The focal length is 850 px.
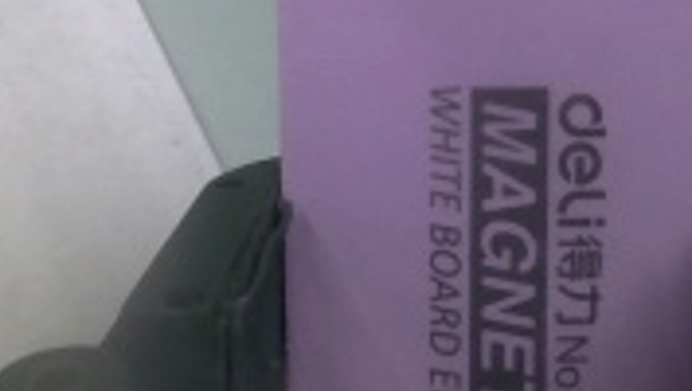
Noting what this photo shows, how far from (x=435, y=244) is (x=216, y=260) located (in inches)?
0.79

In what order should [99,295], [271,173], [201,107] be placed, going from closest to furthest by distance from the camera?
[271,173] → [99,295] → [201,107]

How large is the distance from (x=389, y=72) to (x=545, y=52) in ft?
0.05

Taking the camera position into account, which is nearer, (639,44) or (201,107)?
(639,44)

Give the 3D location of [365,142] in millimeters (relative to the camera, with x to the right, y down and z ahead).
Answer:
(2, -5, 81)

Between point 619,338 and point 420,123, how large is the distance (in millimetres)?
27

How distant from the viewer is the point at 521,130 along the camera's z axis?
0.256 ft

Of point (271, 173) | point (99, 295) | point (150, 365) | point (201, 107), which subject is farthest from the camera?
point (201, 107)

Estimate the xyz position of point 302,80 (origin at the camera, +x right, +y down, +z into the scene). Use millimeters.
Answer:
(-4, -11, 82)

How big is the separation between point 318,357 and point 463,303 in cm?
1.5

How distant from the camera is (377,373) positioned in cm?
8.1

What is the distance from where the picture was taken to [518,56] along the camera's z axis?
78 mm

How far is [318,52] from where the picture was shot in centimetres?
8.2

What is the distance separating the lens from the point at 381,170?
0.08m

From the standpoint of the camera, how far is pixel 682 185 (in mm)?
76

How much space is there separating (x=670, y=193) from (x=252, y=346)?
1.58 inches

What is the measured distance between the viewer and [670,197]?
0.08 metres

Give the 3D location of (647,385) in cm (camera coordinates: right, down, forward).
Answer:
(2.8, 1.8, 7.8)

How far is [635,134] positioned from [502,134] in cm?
1.2

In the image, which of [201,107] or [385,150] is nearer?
[385,150]

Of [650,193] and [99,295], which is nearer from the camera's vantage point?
[650,193]

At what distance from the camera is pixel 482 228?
7.9 cm

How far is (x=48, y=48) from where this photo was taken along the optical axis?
212 mm
